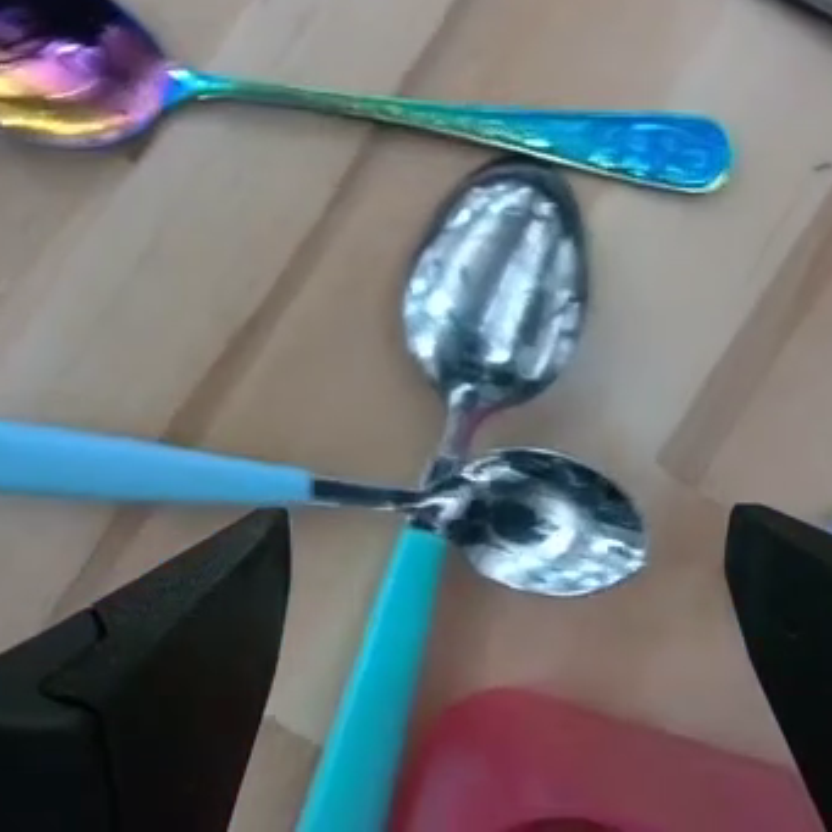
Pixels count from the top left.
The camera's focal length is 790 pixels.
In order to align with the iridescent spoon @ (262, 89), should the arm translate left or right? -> left
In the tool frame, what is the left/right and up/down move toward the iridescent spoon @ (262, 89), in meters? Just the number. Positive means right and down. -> [-0.048, -0.061]
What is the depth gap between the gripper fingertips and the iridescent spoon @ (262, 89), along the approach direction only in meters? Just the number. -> 0.086
